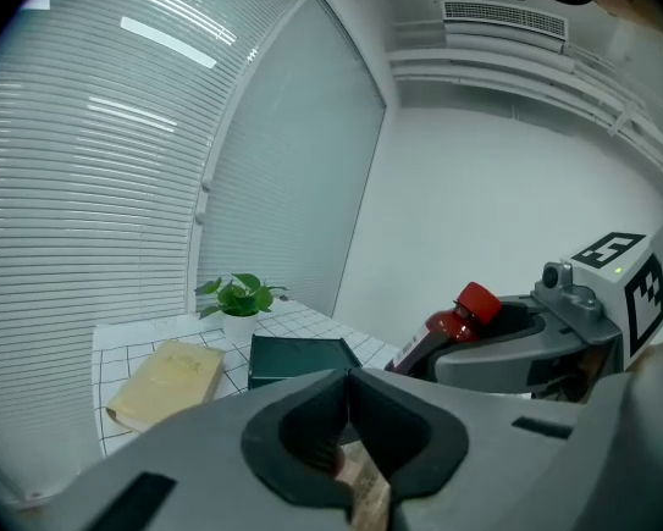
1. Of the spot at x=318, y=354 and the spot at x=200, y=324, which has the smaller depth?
spot at x=318, y=354
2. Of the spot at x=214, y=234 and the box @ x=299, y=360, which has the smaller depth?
box @ x=299, y=360
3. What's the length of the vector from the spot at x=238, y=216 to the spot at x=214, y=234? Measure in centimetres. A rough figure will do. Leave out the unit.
12
